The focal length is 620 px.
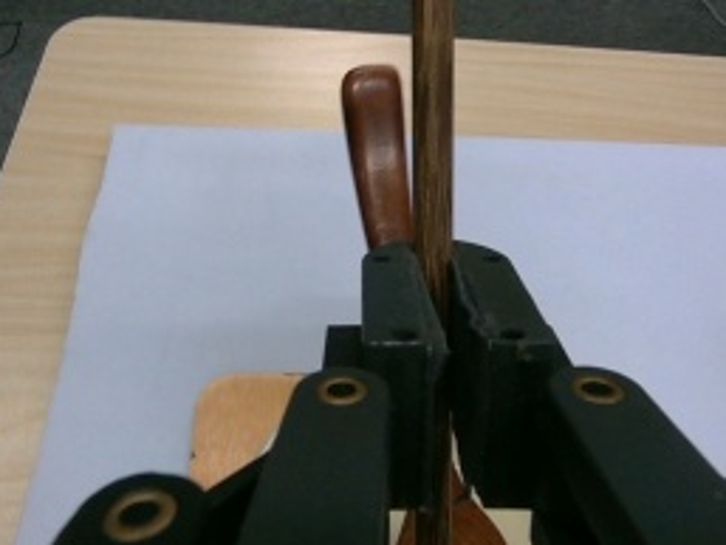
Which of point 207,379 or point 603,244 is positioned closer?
point 207,379

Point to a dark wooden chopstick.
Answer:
[433,80]

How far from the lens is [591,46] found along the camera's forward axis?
1.379 m

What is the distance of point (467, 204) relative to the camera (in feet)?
0.919

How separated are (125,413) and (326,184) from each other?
0.415ft

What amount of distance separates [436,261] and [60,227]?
0.230 meters

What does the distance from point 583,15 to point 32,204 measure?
57.57 inches

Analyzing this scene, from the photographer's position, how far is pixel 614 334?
0.832 feet

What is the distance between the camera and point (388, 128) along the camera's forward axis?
0.469ft

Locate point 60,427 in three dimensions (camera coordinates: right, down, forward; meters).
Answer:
(-0.105, 0.054, 0.217)

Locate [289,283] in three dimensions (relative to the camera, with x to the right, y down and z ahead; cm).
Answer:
(-3.0, 0.4, 25.3)

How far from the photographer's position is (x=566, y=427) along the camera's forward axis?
0.067 meters

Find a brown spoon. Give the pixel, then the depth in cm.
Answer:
(379, 165), 14.2 cm

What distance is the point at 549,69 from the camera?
14.20 inches

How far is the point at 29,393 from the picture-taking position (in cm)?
24.0

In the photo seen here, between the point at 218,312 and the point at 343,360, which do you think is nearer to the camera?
the point at 343,360

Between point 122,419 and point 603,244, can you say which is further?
point 603,244

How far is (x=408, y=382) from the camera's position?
7.9cm
